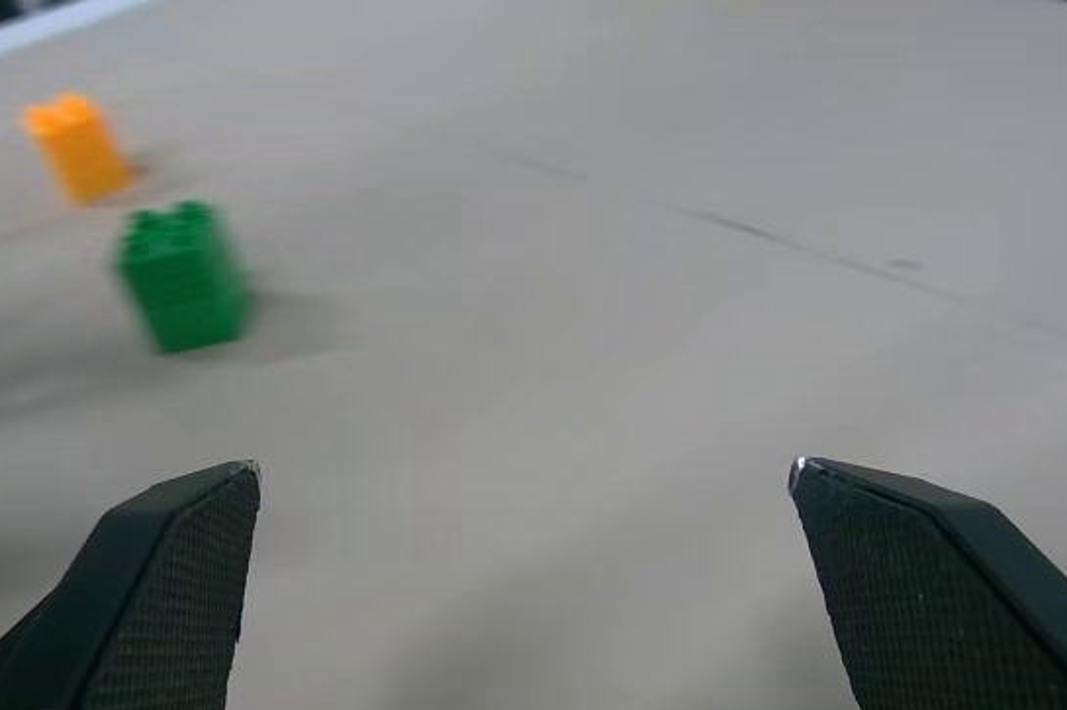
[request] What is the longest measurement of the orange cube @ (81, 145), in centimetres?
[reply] Approximately 4.9 centimetres.
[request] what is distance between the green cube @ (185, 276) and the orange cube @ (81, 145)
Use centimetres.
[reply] Approximately 15.9 centimetres.
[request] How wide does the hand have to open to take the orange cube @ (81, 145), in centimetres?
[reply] Approximately 3.4 centimetres.
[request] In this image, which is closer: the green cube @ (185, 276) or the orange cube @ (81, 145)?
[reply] The green cube.
